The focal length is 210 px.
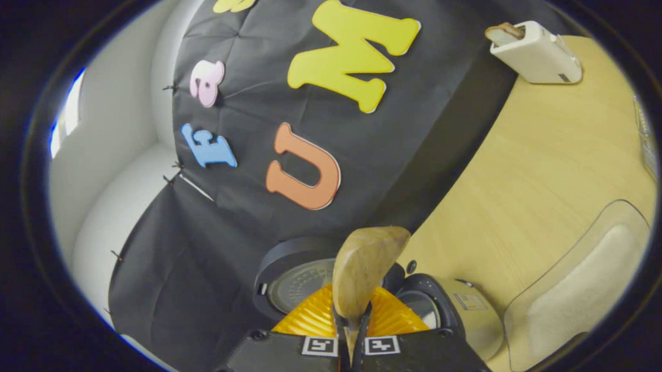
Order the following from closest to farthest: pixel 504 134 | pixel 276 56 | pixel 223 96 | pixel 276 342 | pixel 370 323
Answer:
pixel 276 342 → pixel 370 323 → pixel 504 134 → pixel 276 56 → pixel 223 96

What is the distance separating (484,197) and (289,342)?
579mm

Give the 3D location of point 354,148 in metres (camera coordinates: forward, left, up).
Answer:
(0.682, -0.077, 0.142)

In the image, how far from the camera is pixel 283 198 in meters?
0.92

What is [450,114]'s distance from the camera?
0.52 metres

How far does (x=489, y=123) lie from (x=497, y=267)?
0.48 meters

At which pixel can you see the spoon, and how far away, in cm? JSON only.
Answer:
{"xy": [362, 269], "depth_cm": 9.6}

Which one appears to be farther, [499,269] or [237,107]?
[237,107]

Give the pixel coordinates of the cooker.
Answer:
(444, 314)

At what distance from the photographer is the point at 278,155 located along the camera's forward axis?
795mm

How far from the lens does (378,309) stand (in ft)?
0.31

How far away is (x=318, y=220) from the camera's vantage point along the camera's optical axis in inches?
36.31

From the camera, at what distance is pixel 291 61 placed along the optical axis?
0.55m

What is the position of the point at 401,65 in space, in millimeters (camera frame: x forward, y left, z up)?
(472, -186, 389)

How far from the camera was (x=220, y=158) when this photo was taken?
89.7cm

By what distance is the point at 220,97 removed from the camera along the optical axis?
701 millimetres

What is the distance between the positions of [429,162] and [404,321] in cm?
64.2

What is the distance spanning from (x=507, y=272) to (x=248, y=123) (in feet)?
3.10

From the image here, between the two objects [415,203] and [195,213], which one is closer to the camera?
[415,203]

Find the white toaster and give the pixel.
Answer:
(536, 53)
